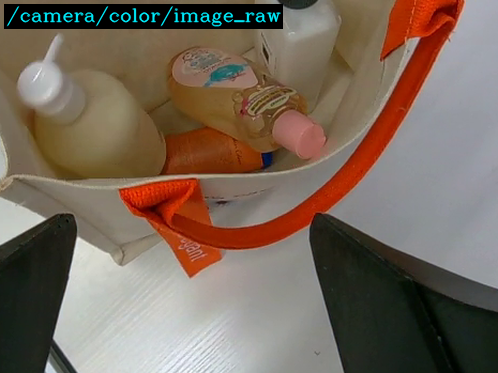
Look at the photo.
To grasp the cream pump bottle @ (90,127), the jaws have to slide left.
